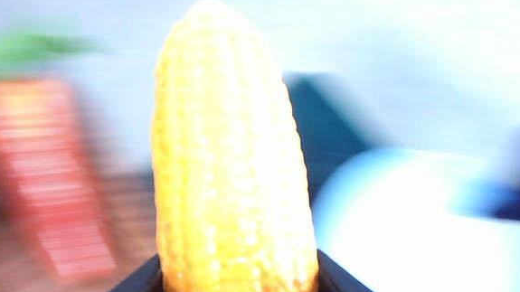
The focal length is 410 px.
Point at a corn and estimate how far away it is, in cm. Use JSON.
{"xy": [232, 210], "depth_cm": 9.1}
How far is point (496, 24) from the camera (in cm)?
65.5
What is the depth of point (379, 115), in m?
0.482
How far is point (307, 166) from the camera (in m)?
0.402
